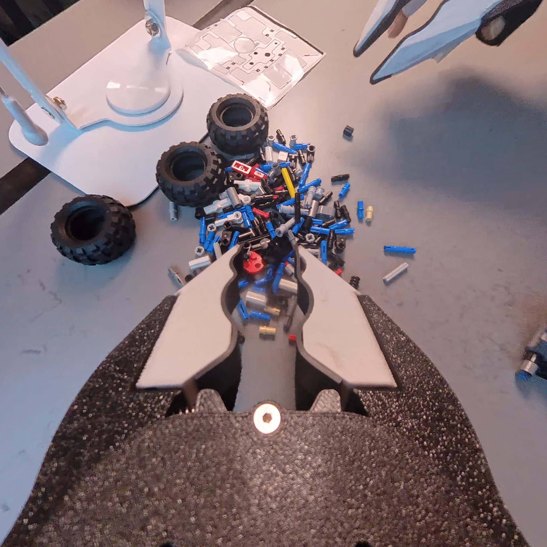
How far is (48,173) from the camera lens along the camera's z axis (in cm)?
21.1

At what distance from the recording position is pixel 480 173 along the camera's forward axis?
21.1 cm

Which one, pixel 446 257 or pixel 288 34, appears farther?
pixel 288 34

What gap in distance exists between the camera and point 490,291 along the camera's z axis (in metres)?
0.180

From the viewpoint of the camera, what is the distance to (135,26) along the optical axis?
26.2 cm

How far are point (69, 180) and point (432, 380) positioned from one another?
0.289 metres

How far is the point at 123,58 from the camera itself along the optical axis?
24.6 cm

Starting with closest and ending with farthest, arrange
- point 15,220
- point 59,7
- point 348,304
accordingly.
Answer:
point 348,304, point 15,220, point 59,7

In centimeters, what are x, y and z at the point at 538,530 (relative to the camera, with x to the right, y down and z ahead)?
(15.8, 15.3, 13.7)

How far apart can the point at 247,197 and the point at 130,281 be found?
0.116m

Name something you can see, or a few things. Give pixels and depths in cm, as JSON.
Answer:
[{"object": "grey table", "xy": [443, 207], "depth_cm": 20.1}]

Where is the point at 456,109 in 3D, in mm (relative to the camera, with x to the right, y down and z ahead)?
(186, -167, 233)

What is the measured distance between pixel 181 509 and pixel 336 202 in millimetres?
199

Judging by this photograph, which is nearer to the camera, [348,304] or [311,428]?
[311,428]

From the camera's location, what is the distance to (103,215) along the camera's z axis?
0.586 ft

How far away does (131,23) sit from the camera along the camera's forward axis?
27.0cm

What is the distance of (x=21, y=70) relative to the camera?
16.3cm

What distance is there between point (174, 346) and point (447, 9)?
25.4cm
